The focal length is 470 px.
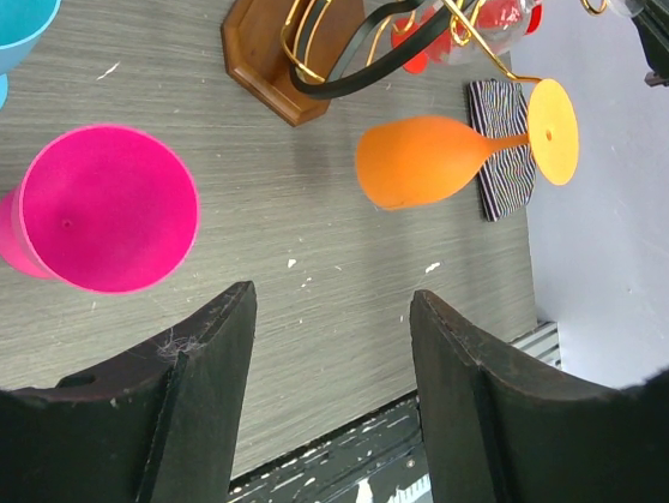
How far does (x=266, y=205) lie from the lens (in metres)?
0.476

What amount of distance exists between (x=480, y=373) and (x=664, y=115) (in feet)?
2.671

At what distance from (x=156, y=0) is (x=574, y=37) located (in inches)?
26.99

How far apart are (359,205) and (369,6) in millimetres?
256

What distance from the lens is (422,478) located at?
0.613m

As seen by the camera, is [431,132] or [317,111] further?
[317,111]

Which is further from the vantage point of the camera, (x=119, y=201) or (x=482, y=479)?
(x=119, y=201)

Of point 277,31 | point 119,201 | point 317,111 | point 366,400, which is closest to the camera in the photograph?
point 119,201

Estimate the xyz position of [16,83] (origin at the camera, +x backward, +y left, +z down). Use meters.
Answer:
(-0.339, 0.233, -0.123)

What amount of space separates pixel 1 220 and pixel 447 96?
573 millimetres

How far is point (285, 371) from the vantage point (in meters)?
0.485

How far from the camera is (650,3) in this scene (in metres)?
0.310

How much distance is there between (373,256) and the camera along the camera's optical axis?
1.875 ft

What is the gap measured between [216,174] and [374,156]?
15.0cm

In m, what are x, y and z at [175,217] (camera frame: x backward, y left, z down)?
(-0.267, 0.090, -0.019)

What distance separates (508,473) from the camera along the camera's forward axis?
66 mm

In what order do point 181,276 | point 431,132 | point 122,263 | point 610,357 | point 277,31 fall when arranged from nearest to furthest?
1. point 122,263
2. point 431,132
3. point 181,276
4. point 277,31
5. point 610,357

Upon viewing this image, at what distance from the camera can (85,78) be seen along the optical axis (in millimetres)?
369

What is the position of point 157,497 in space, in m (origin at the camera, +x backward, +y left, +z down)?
(-0.073, 0.027, 0.038)

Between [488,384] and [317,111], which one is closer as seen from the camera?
[488,384]

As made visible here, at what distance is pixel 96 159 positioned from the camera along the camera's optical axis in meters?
0.266

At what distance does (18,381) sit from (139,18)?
305 mm

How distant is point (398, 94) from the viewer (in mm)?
612
